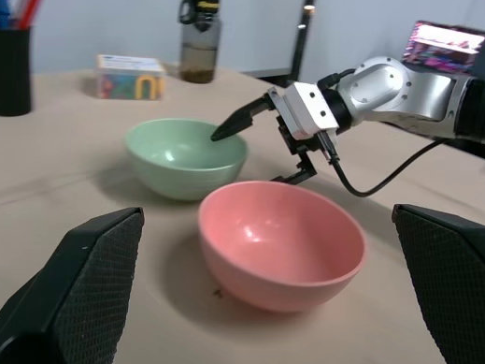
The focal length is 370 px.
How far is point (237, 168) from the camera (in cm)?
38.8
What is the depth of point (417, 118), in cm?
36.4
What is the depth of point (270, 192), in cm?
36.0
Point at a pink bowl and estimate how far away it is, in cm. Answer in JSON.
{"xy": [282, 246], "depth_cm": 34.9}
